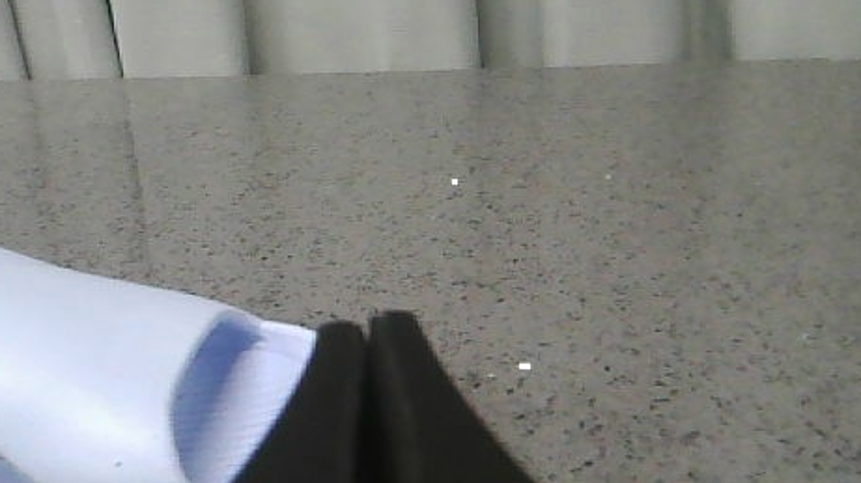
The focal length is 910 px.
Q: How far do the arm's fingertips sit from the slipper at (32, 427)? Answer in a sentence.
A: That's about 13.0 centimetres.
